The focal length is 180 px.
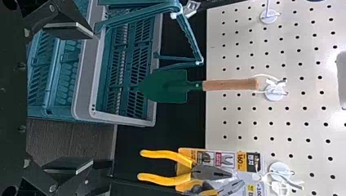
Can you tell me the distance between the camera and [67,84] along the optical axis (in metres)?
0.267

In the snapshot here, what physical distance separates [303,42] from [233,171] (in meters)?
0.301

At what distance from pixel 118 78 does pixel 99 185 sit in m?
0.272

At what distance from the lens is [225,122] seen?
0.383 metres

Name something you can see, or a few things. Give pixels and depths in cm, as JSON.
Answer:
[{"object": "green trowel", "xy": [167, 86], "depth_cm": 34.8}]

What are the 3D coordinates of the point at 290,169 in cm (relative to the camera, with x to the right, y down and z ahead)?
(21.2, 13.4, 32.5)

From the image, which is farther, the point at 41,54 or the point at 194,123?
the point at 194,123

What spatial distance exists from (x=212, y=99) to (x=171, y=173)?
0.209 meters

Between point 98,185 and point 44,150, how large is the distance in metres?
0.168

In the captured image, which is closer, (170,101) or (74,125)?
(170,101)

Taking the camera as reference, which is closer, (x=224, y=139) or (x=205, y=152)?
(x=205, y=152)

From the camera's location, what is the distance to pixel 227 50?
40.4 centimetres

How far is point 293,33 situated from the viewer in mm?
374

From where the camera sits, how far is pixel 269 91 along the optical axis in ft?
1.179

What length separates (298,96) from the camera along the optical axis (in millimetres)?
347

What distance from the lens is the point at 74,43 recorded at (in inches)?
10.95

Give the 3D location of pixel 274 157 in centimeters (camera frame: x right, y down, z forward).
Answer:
(18.8, 11.5, 33.6)

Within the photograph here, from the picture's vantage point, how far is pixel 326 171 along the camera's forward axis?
0.312m
